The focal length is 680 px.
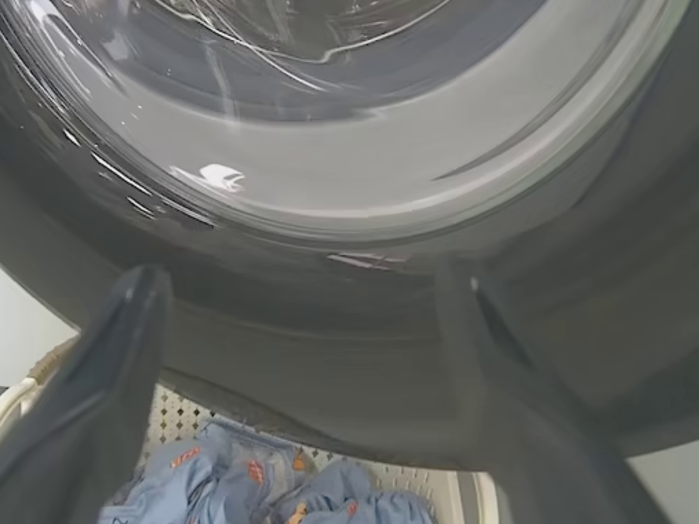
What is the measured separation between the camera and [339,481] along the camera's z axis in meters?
0.511

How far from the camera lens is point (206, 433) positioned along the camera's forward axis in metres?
0.516

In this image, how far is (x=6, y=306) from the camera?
0.483 m

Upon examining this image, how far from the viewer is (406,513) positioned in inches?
18.09

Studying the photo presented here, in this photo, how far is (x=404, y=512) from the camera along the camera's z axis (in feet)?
1.510

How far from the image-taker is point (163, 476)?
1.493 ft
